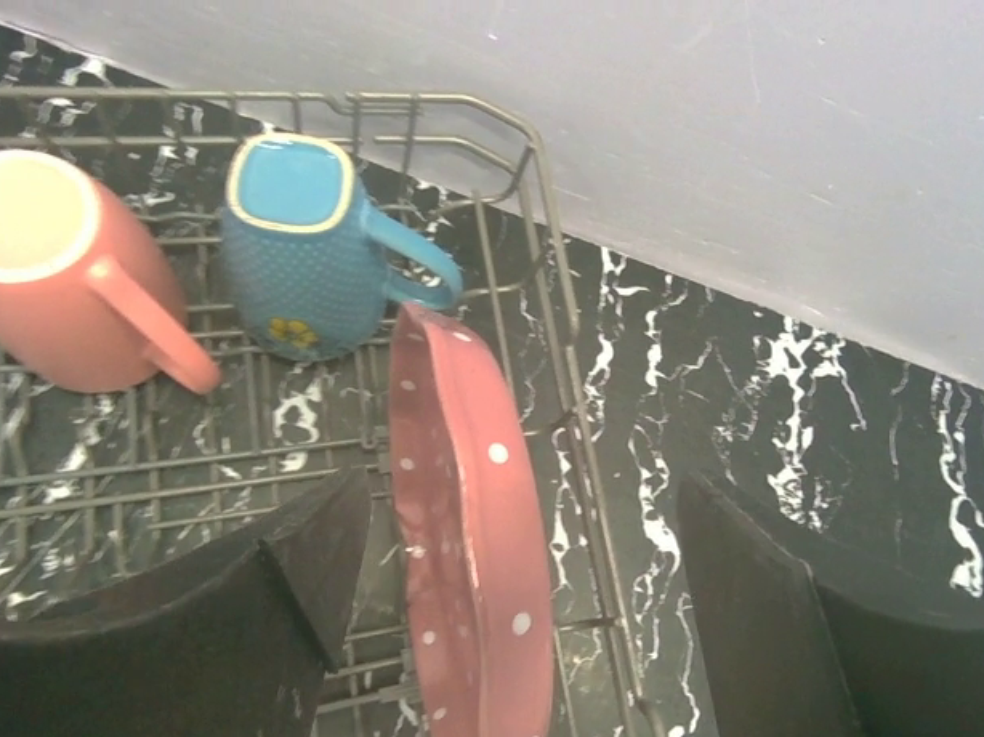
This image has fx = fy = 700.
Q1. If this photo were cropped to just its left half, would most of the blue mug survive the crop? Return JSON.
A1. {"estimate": "yes"}

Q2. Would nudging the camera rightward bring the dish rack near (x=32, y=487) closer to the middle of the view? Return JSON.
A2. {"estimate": "no"}

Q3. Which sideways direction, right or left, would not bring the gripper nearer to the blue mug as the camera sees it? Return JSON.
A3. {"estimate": "right"}

